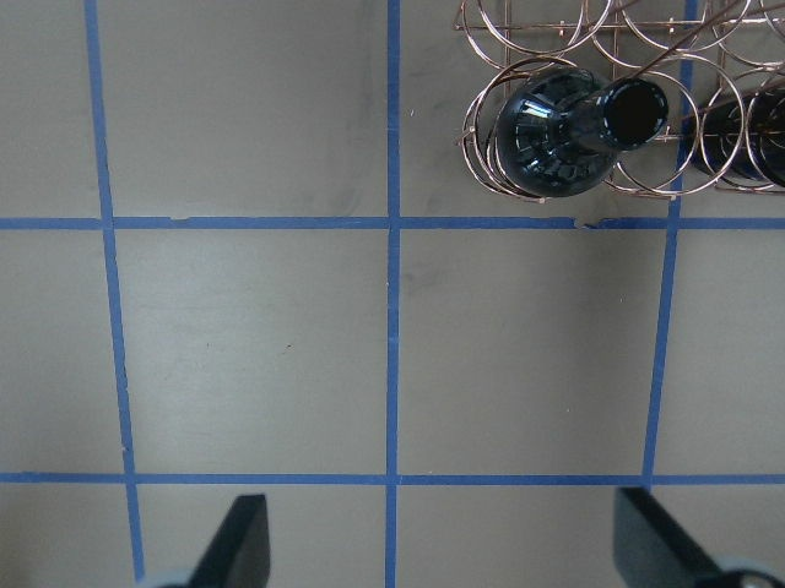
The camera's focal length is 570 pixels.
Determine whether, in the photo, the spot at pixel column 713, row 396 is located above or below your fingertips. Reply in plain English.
In the photo, the spot at pixel column 713, row 396 is above the fingertips.
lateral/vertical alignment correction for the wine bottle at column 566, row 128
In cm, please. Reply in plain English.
Needs 7.0 cm to the right and 12.8 cm up to point at the wine bottle at column 566, row 128.
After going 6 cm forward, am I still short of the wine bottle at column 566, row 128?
Yes.
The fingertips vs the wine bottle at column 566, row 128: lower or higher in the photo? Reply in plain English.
In the photo, the fingertips appear lower than the wine bottle at column 566, row 128.
